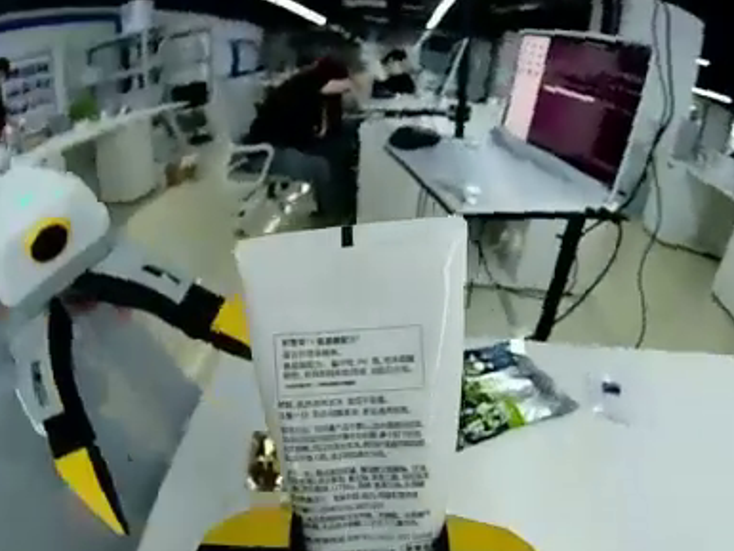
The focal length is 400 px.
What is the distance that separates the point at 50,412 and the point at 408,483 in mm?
183

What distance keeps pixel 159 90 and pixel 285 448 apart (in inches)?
213.48

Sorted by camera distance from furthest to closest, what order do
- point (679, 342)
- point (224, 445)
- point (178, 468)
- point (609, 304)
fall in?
point (609, 304) > point (679, 342) > point (224, 445) > point (178, 468)

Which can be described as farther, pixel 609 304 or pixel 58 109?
pixel 58 109

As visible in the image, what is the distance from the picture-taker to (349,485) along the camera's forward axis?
0.091 metres

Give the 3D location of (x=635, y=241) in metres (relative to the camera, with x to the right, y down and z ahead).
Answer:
(2.184, -0.352, 2.778)

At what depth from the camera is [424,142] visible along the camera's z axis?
0.674 metres

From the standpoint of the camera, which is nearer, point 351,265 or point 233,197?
point 351,265

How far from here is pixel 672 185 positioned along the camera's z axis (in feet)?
8.454

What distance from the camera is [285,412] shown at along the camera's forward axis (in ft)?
0.302

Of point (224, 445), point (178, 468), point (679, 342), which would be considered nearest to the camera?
point (178, 468)

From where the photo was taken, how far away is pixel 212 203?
3.003m

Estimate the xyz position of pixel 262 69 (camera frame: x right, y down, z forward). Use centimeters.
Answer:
(-129.0, -262.8, 450.2)

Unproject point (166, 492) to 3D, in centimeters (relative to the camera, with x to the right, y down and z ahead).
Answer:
(-15.3, 15.9, 24.5)

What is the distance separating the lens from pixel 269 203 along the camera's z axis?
256.6 centimetres

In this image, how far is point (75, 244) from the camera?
0.546 ft

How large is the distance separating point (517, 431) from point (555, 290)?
50.3cm

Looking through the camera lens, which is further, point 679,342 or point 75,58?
point 75,58

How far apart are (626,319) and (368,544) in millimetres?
2180

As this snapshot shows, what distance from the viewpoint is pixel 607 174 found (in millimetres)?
468

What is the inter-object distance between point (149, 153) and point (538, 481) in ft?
13.439

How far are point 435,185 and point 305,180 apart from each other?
6.017 ft

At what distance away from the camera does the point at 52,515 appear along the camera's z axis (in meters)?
0.198
